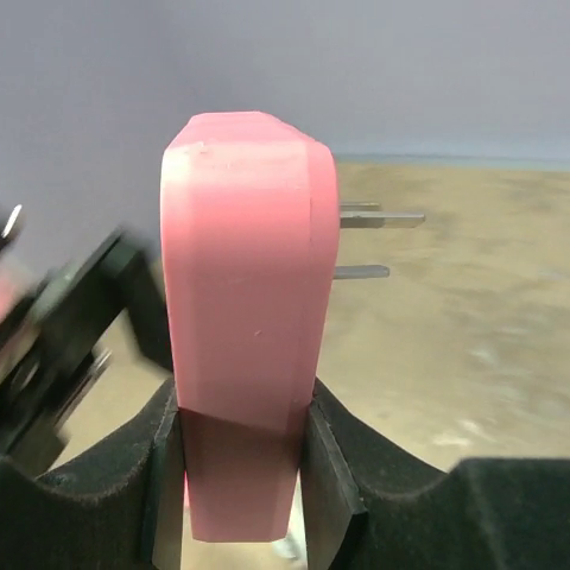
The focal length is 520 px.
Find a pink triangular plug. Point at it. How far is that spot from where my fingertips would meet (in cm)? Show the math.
Where the fingertips would meet: pixel (246, 383), depth ≈ 14.8 cm
Pink triangular plug: pixel (244, 263), depth ≈ 8.8 cm
Forward = object depth − fingertip depth = 8.8 − 14.8 = -6.0 cm
Right of the fingertips ≈ 0.0 cm
Down from the fingertips ≈ -3.1 cm
Total distance = √(forward² + right² + down²) = √((-6.0)² + 0.0² + (-3.1)²) = 6.8 cm
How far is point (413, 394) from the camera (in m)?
0.481
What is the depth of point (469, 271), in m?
0.535
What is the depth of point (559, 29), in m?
0.488
